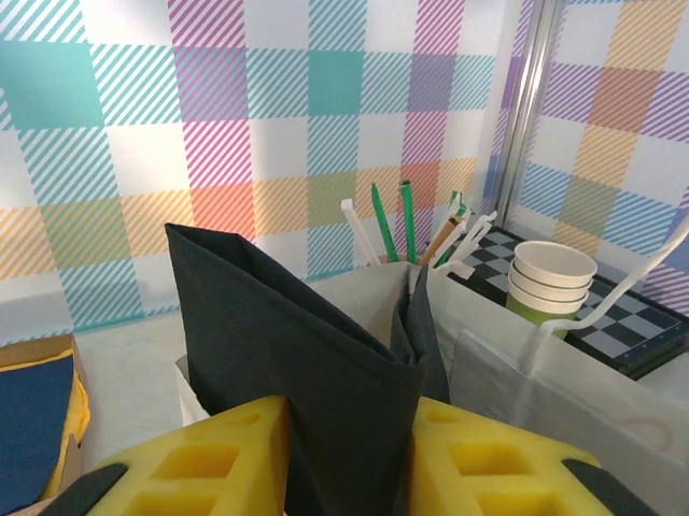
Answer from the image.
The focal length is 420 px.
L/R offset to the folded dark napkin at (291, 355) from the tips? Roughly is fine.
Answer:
left: 1 cm
